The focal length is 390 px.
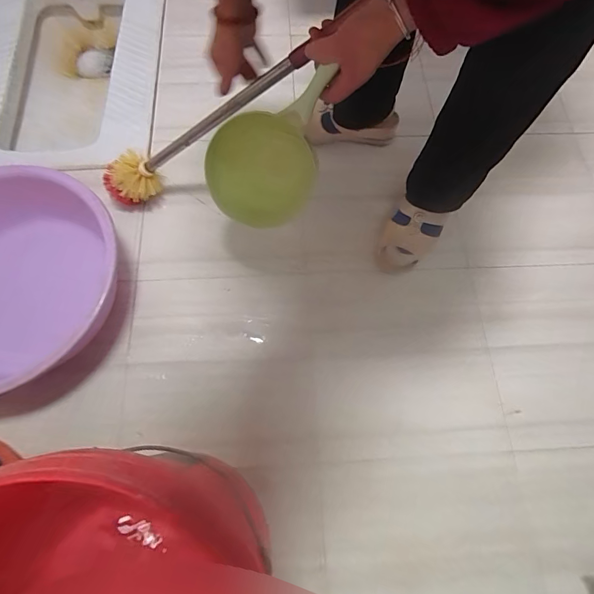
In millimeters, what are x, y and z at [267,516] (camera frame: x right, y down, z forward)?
(-42, 305, 584)

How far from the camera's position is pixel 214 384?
634 mm

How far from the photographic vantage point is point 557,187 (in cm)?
80.8

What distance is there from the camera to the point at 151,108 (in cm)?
78.5

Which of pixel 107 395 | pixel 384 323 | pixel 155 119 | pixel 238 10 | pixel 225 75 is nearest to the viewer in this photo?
pixel 238 10

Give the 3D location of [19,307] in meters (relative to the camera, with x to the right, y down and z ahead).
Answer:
(-0.549, 0.016, 0.765)

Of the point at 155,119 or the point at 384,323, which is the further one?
the point at 155,119

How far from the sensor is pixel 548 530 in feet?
1.994

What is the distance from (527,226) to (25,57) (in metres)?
1.240

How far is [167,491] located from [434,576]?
391mm

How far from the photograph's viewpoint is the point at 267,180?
529mm

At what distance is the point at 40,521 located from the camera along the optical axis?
53.6cm

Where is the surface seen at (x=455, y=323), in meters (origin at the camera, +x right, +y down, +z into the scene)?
(0.275, 0.042, 0.683)

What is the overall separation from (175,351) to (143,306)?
10.0cm

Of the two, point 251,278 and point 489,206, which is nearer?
point 251,278

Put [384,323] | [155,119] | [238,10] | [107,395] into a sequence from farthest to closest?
[155,119], [384,323], [107,395], [238,10]

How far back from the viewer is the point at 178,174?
731mm

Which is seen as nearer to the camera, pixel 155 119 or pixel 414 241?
pixel 414 241

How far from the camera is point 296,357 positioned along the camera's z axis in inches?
26.10

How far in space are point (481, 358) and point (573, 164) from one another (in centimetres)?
48.6

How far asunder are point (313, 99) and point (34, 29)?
0.950 metres

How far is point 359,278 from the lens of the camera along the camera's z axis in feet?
2.280

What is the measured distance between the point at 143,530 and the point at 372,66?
2.197 ft
